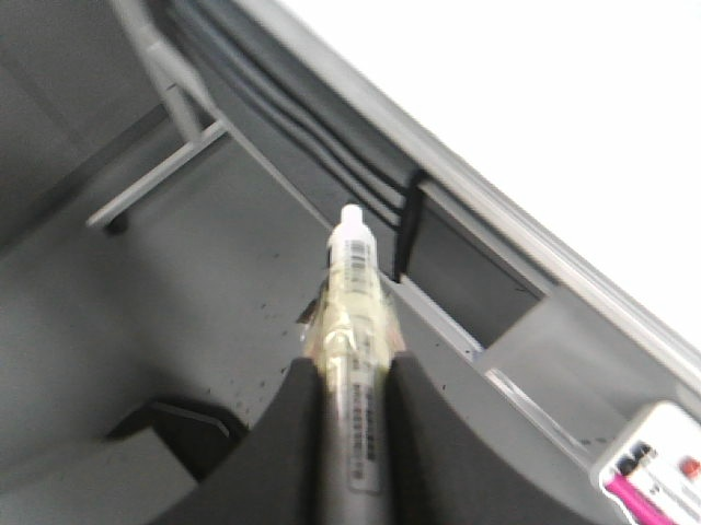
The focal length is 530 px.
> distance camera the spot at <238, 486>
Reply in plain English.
2.7in or so.
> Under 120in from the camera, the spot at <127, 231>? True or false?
True.
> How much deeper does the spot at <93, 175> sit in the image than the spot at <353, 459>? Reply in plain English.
By about 44.4in.
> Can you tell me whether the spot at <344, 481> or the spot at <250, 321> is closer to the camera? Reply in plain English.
The spot at <344, 481> sits closer.
